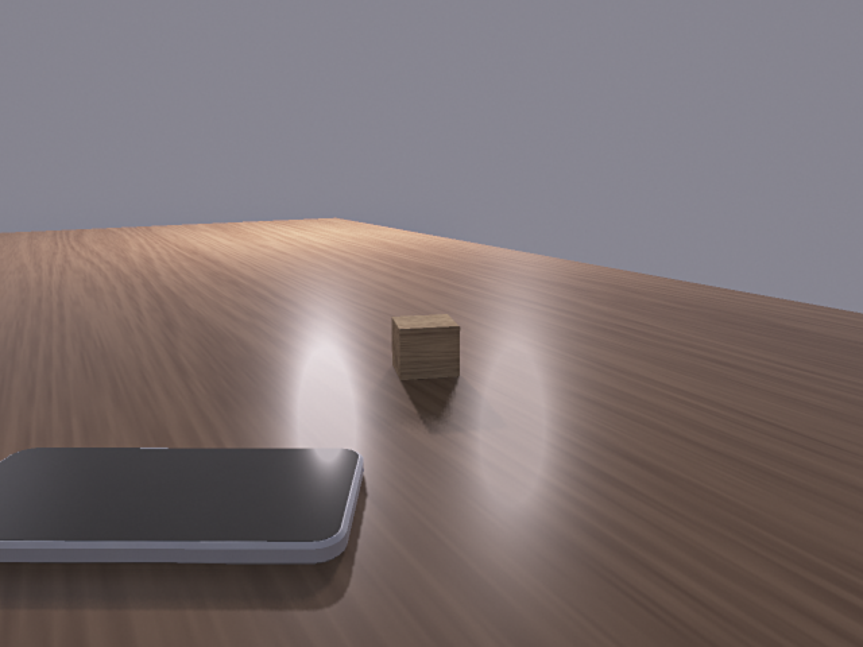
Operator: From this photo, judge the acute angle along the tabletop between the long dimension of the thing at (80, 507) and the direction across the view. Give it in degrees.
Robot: roughly 0 deg
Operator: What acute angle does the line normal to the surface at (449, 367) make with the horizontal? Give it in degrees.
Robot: roughly 0 deg
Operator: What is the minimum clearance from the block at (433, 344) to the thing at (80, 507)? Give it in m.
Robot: roughly 0.110 m
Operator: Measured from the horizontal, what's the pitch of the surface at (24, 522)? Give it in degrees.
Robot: roughly 0 deg
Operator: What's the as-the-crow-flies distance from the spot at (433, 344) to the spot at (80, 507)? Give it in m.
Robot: roughly 0.207 m
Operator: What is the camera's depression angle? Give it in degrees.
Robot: roughly 14 deg
